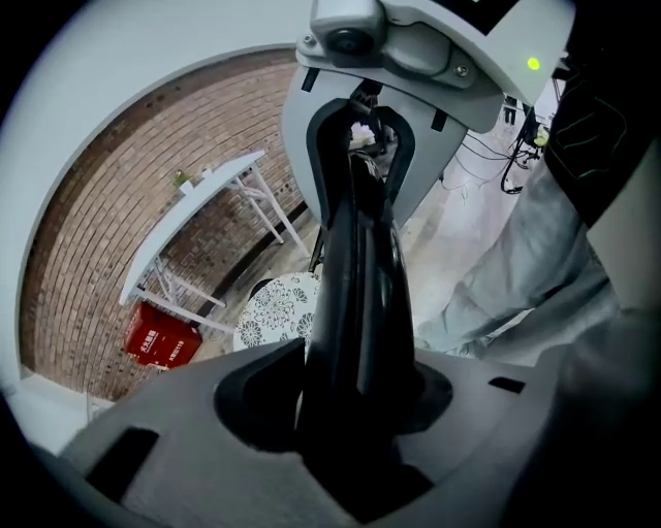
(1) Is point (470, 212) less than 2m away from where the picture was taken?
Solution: yes
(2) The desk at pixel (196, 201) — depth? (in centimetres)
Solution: I'd estimate 46.8cm.
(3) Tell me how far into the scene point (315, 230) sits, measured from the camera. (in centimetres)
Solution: It's about 134.7cm away.
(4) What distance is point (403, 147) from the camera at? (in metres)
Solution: Somewhere near 0.080m.
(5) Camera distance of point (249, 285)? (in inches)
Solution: 47.2in from the camera.
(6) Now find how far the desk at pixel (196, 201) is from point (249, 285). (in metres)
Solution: Close to 0.857m.
